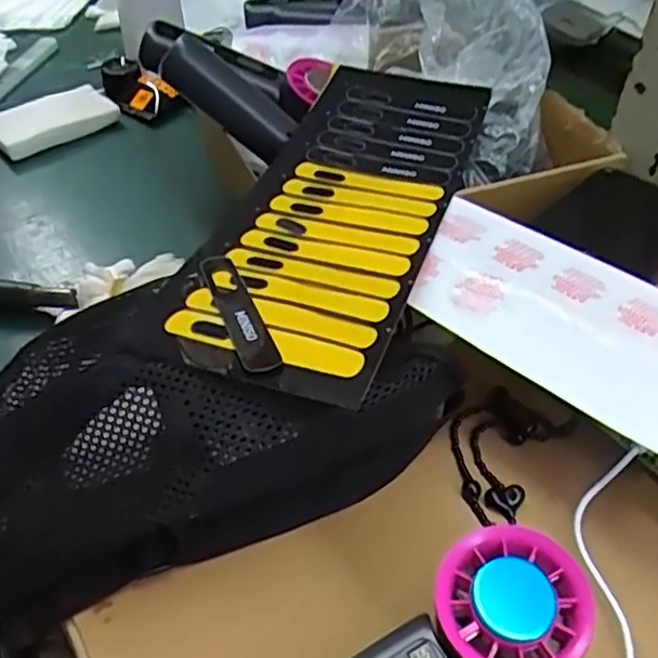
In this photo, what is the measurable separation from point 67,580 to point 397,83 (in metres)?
0.391

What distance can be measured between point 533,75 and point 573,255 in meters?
0.173

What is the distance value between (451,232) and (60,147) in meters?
0.375

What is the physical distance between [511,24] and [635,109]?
12.8 cm

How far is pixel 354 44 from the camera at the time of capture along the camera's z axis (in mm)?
560

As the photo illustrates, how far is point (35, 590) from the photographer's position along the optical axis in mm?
305

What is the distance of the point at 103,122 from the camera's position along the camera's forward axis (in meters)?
0.607

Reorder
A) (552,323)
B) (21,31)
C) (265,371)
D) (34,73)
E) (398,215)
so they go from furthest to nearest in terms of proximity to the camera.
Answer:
(21,31)
(34,73)
(398,215)
(552,323)
(265,371)

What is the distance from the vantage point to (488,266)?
0.352 meters

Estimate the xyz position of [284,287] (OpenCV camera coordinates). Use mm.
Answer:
(-22, -20, 330)

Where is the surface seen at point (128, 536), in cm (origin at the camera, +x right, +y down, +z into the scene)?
(-9.0, 9.3, 30.4)

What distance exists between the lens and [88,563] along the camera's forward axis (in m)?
0.305

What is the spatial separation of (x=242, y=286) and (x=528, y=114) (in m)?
0.248

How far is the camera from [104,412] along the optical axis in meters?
0.288

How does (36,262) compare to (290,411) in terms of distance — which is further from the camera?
(36,262)

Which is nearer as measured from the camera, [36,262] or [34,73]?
[36,262]

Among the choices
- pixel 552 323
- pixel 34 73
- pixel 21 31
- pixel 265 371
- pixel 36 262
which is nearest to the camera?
pixel 265 371

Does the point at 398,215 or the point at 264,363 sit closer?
the point at 264,363

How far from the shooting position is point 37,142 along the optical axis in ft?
1.837

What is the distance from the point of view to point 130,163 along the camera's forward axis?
0.586 metres

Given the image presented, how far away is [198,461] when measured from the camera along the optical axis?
0.297 metres

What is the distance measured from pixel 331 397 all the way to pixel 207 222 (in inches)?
13.46

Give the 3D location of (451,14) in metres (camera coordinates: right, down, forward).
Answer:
(0.095, -0.242, 0.523)
